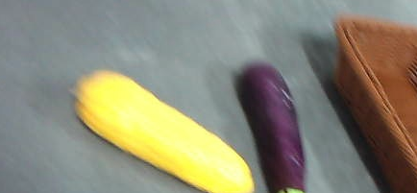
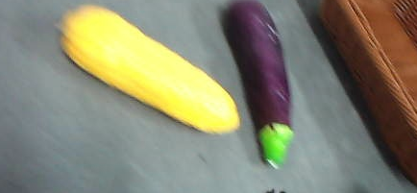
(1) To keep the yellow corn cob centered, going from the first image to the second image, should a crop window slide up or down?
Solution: up
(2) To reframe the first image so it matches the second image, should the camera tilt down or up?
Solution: down
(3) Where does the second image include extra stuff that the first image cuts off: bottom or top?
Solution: bottom
